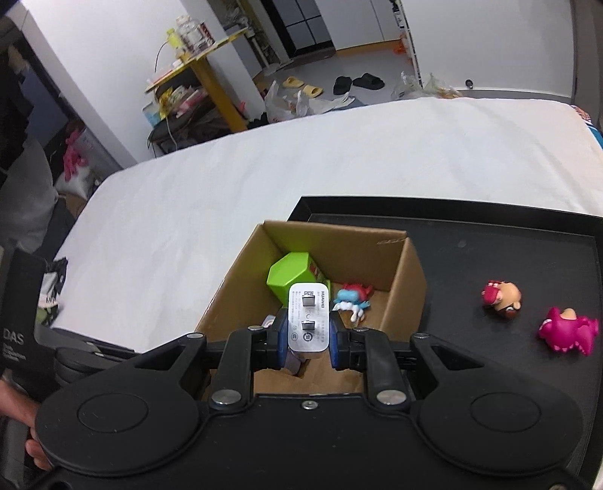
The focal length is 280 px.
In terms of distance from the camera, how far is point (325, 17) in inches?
72.68

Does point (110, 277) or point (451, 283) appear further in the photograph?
point (110, 277)

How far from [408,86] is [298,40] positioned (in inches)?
84.52

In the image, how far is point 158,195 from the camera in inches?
27.29

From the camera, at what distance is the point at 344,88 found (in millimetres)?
1615

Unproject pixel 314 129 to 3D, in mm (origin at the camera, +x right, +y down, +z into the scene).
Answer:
(8, -262, 569)

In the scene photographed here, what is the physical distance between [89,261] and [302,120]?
2.427 ft

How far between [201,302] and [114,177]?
3.790ft

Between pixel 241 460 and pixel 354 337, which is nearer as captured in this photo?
pixel 241 460

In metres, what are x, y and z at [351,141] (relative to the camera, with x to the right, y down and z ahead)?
(0.076, -0.204, 0.493)

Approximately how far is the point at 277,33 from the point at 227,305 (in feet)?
10.823

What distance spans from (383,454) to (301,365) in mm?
239

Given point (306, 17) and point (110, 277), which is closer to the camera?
point (110, 277)

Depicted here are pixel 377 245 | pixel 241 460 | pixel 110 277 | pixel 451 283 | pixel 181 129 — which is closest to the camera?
pixel 241 460

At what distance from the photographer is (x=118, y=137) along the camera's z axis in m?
1.309

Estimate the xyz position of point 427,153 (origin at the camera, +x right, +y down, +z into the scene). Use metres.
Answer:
(0.185, -0.154, 0.403)

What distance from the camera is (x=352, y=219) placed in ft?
1.214

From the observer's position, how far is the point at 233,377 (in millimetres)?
65

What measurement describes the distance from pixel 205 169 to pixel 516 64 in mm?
1483

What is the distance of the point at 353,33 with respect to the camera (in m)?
1.925

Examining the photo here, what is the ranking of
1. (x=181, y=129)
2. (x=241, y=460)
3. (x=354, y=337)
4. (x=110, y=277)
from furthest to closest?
1. (x=181, y=129)
2. (x=110, y=277)
3. (x=354, y=337)
4. (x=241, y=460)

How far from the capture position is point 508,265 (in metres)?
0.247

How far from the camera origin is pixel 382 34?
185.3 cm
